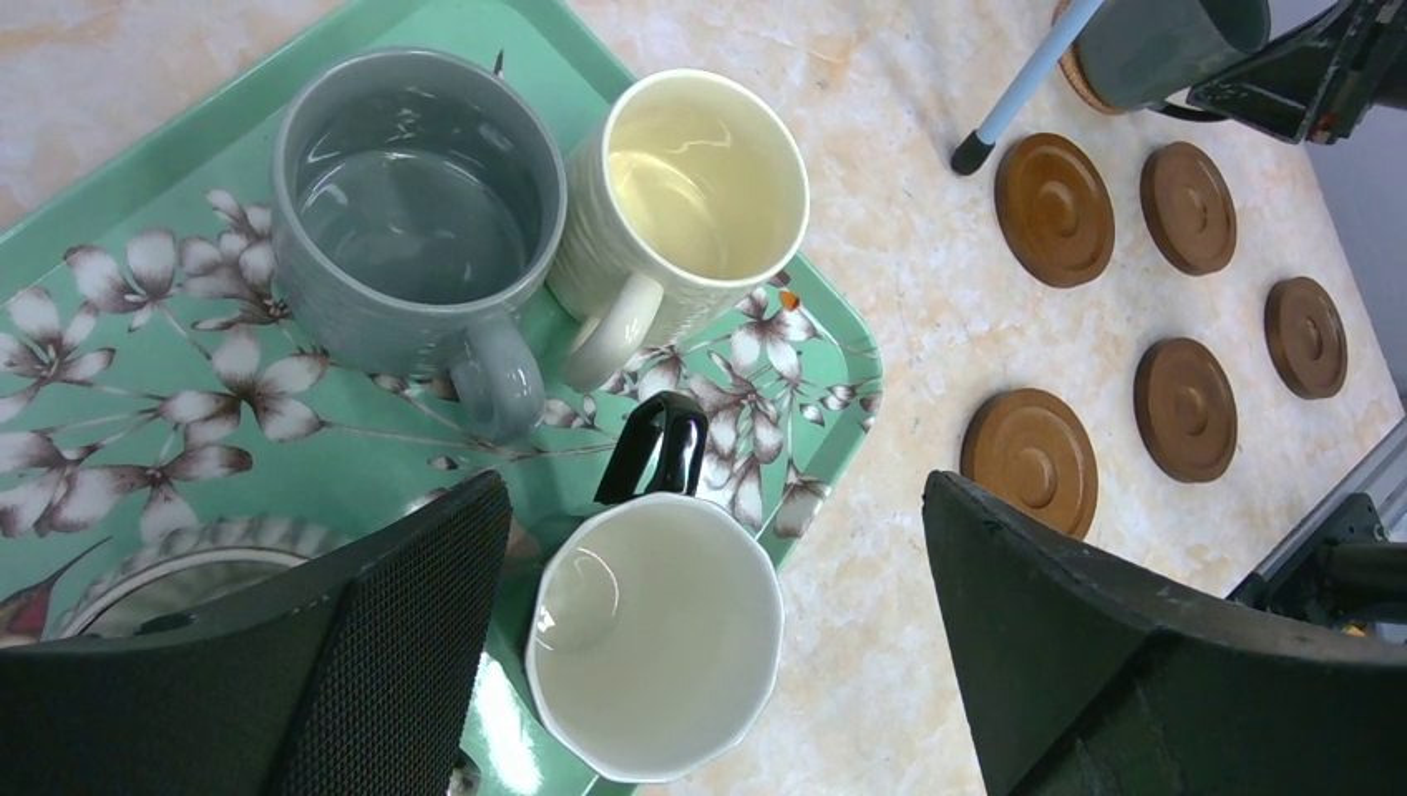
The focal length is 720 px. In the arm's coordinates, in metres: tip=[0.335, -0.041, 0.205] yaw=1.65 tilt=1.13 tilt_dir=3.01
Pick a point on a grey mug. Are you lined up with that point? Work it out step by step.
Grey mug: pixel (417, 158)
Where the gripper would land, going straight down: (547, 524)
Offset right in the image: about -0.065 m
Offset up in the image: about 0.152 m
Image right, in the arm's axes = (cos(yaw), sin(yaw)) = (cos(1.65), sin(1.65)) = (-0.079, 0.997)
Image up, in the arm's axes = (-sin(yaw), cos(yaw)) = (-0.997, -0.079)
Move = offset right * image right + offset up * image up = -0.065 * (-0.079, 0.997) + 0.152 * (-0.997, -0.079) = (-0.146, -0.077) m
New position = tip + move = (0.335, -0.041) + (-0.146, -0.077) = (0.189, -0.118) m
Distance to move = sqrt((-0.146)^2 + (-0.077)^2) = 0.165 m
Lined up (within 0.02 m)? 0.165 >= 0.02, so no
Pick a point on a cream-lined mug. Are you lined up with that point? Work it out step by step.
Cream-lined mug: pixel (686, 173)
Where the gripper would land, going straight down: (547, 524)
Offset right in the image: about 0.057 m
Offset up in the image: about 0.171 m
Image right, in the arm's axes = (cos(yaw), sin(yaw)) = (cos(1.65), sin(1.65)) = (-0.079, 0.997)
Image up, in the arm's axes = (-sin(yaw), cos(yaw)) = (-0.997, -0.079)
Move = offset right * image right + offset up * image up = 0.057 * (-0.079, 0.997) + 0.171 * (-0.997, -0.079) = (-0.175, 0.043) m
New position = tip + move = (0.335, -0.041) + (-0.175, 0.043) = (0.160, 0.002) m
Distance to move = sqrt((-0.175)^2 + 0.043^2) = 0.180 m
Lined up (within 0.02 m)? 0.180 >= 0.02, so no
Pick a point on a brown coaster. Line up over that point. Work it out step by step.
Brown coaster: pixel (1027, 451)
Where the gripper would land, going straight down: (547, 524)
Offset right in the image: about 0.299 m
Offset up in the image: about 0.051 m
Image right, in the arm's axes = (cos(yaw), sin(yaw)) = (cos(1.65), sin(1.65)) = (-0.079, 0.997)
Image up, in the arm's axes = (-sin(yaw), cos(yaw)) = (-0.997, -0.079)
Move = offset right * image right + offset up * image up = 0.299 * (-0.079, 0.997) + 0.051 * (-0.997, -0.079) = (-0.074, 0.294) m
New position = tip + move = (0.335, -0.041) + (-0.074, 0.294) = (0.261, 0.253) m
Distance to move = sqrt((-0.074)^2 + 0.294^2) = 0.303 m
Lined up already (within 0.02 m)? 0.303 >= 0.02, so no
